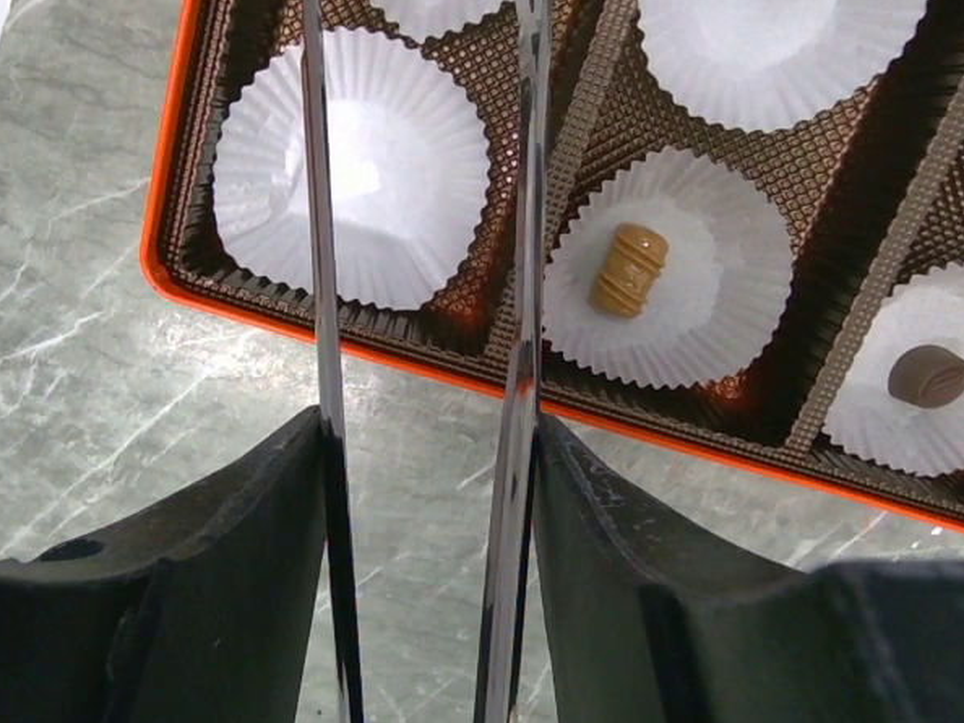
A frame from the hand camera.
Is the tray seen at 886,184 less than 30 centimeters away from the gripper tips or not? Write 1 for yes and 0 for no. 1
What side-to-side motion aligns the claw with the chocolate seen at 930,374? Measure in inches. Right by 7.0 inches
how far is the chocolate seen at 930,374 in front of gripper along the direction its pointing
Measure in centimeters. 7.3 centimeters
